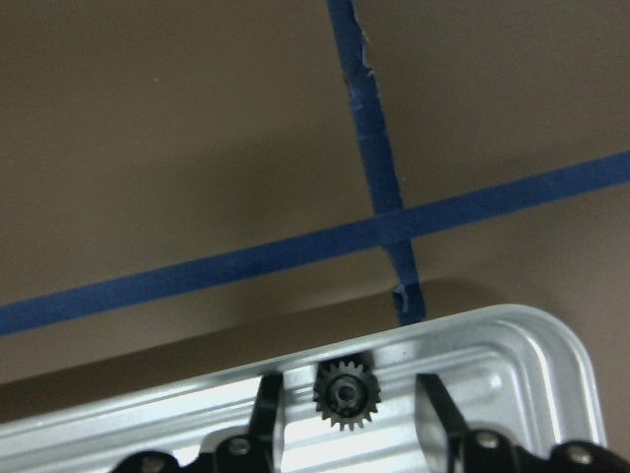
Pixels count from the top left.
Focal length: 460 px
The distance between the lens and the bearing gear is 14.8 cm.
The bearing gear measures 2.1 cm across.
